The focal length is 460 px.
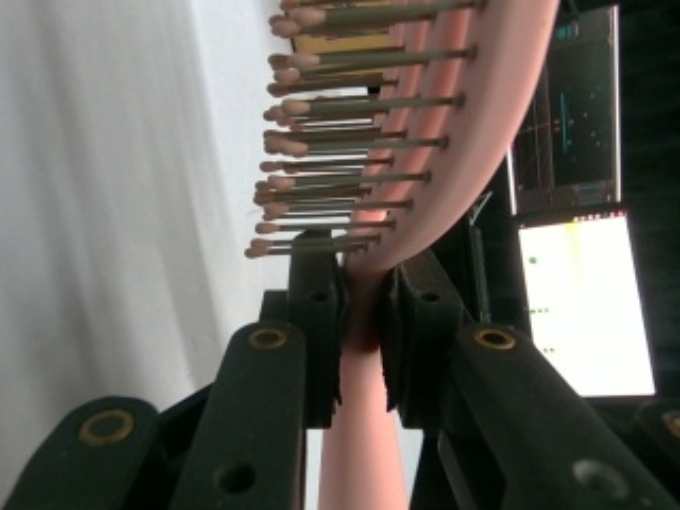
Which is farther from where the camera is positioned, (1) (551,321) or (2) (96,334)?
(1) (551,321)

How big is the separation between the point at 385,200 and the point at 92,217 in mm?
69

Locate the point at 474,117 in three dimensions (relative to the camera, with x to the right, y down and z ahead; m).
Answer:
(0.020, -0.020, 0.069)

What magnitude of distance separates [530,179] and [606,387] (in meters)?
0.795

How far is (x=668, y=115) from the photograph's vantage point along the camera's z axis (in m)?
1.999

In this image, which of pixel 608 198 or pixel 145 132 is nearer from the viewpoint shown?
pixel 145 132

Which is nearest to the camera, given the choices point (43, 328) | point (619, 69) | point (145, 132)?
point (43, 328)

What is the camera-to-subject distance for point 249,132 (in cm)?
18.6

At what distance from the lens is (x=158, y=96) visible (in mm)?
132

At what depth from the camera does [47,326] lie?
0.298ft

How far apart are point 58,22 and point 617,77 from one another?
1.878 m

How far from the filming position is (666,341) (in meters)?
2.169

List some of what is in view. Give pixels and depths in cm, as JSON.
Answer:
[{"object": "pink hairbrush", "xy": [362, 319], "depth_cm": 9.6}]

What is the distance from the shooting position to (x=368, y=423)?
0.097 m

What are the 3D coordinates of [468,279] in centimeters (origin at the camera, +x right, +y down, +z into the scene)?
(34.6, 6.6, 127.0)

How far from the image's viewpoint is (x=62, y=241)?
0.096 m

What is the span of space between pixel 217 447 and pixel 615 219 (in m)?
1.888

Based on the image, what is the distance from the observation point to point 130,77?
121 millimetres
